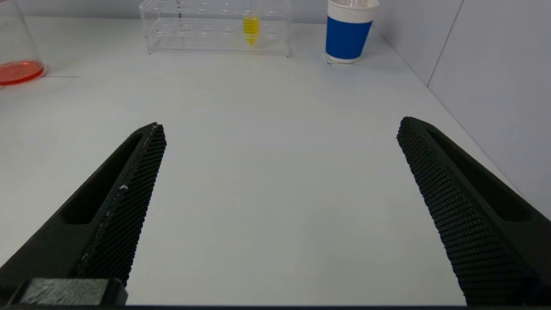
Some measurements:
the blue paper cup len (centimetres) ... 8.9
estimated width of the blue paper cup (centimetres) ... 6.2
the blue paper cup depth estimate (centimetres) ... 45.2
